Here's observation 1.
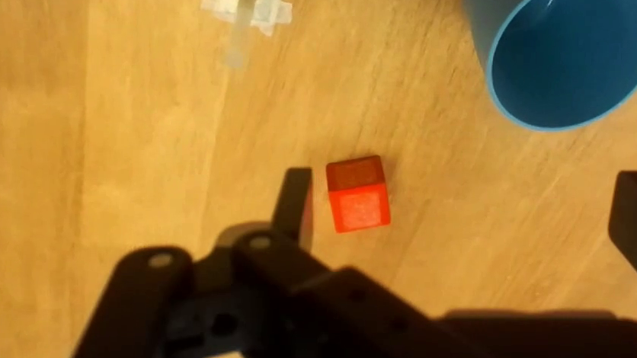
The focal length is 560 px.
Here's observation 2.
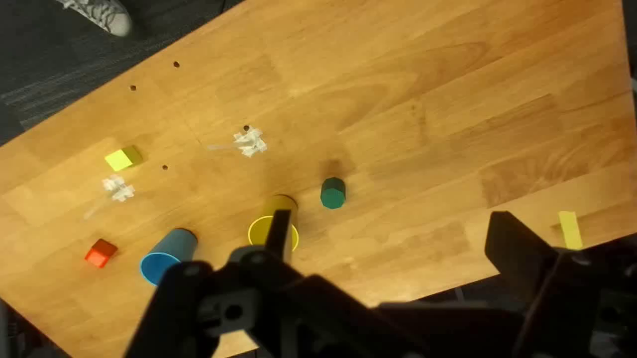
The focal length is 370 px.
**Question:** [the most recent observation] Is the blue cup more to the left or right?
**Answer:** left

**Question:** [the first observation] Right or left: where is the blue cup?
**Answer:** right

